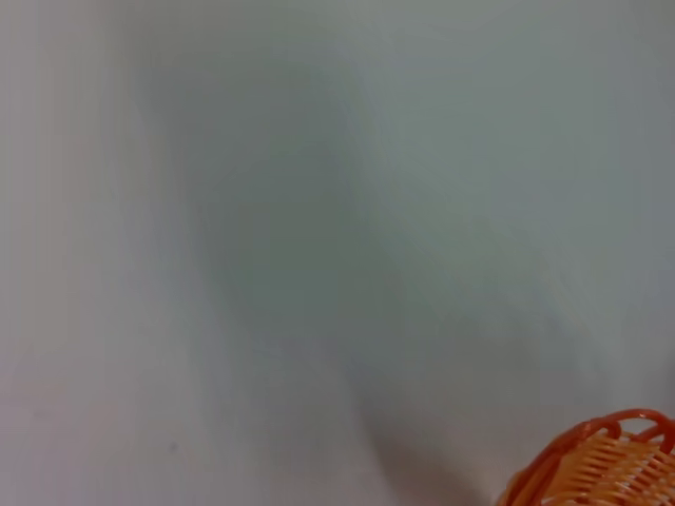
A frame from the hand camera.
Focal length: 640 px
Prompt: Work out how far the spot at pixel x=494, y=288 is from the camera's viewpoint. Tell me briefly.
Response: Depth: 30.9cm.

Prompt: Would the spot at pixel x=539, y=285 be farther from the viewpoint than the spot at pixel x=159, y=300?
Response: Yep

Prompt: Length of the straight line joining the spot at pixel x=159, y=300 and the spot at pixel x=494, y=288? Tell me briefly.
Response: Just about 16.2cm.

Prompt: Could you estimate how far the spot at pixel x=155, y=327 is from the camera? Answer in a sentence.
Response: The spot at pixel x=155, y=327 sits about 22.1cm away.

